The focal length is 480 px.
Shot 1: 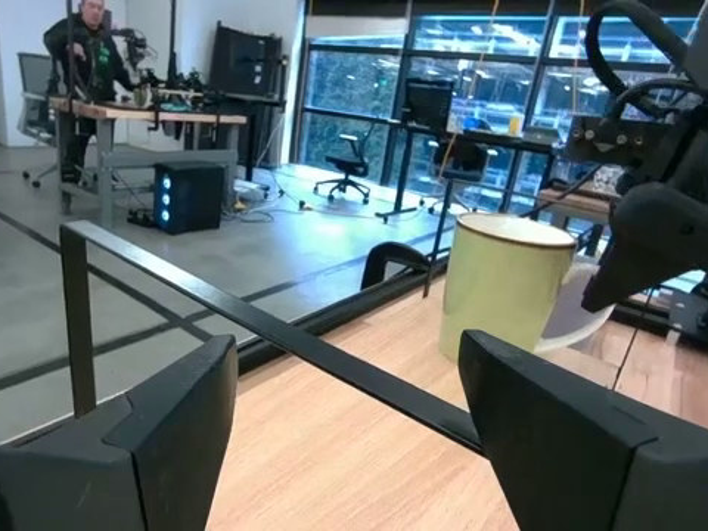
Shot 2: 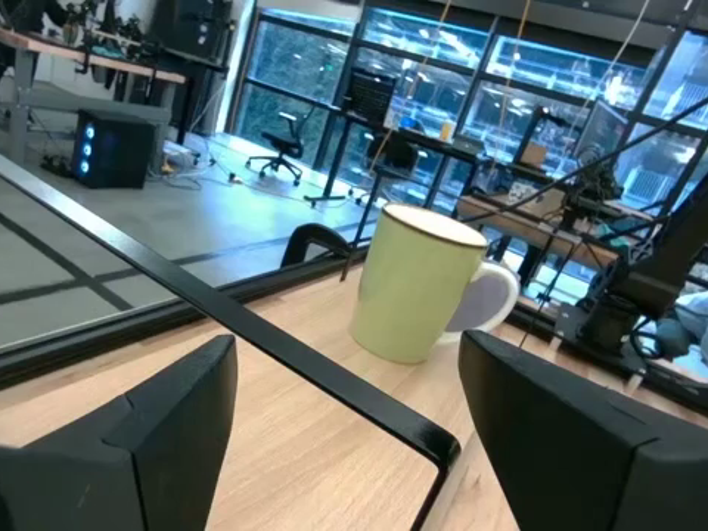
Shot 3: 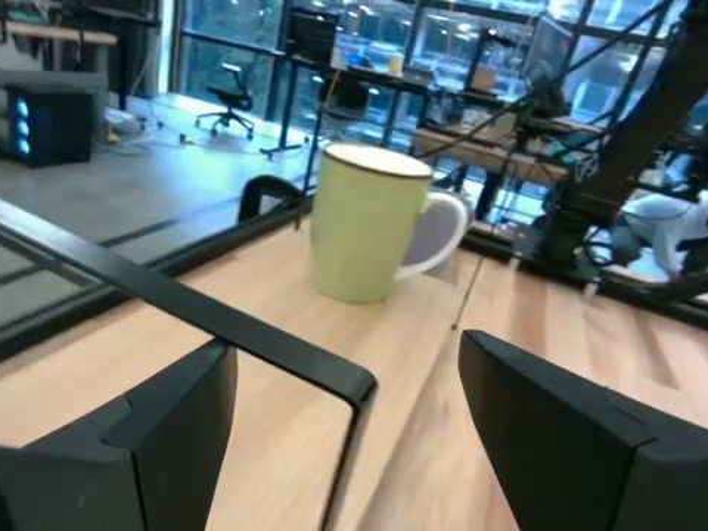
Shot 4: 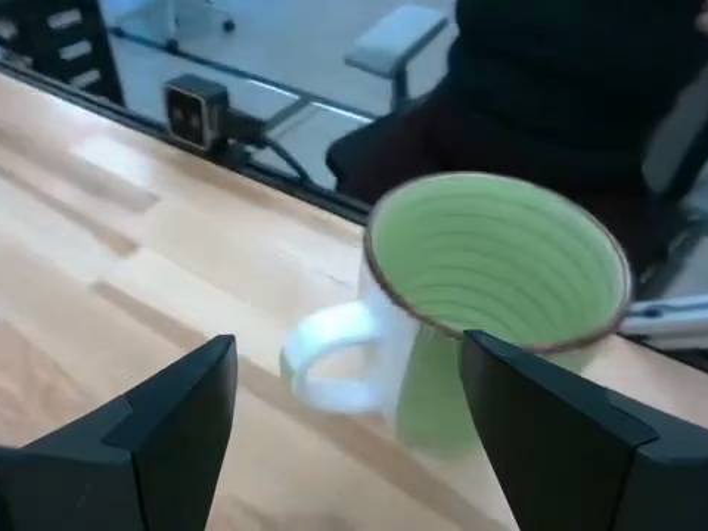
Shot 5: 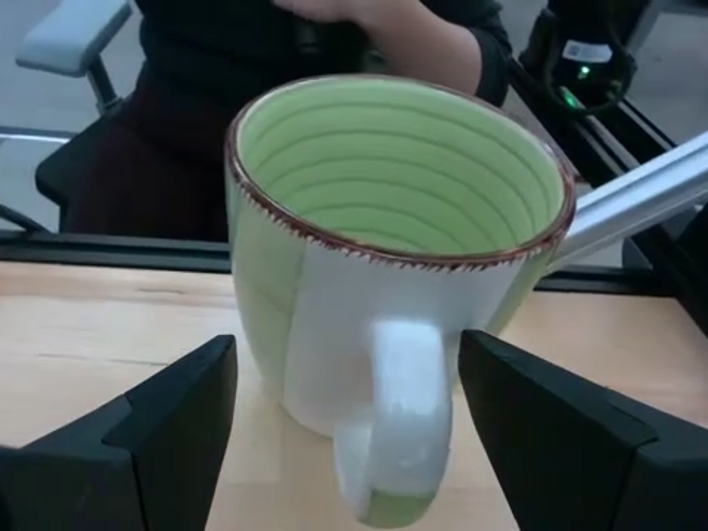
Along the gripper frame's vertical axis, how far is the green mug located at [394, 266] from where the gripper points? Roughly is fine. Up by 2 centimeters.
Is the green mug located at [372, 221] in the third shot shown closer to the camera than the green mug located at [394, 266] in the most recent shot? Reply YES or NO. NO.
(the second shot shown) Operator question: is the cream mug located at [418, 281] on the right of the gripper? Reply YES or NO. YES.
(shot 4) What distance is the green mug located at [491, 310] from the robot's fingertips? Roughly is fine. 11 centimeters.
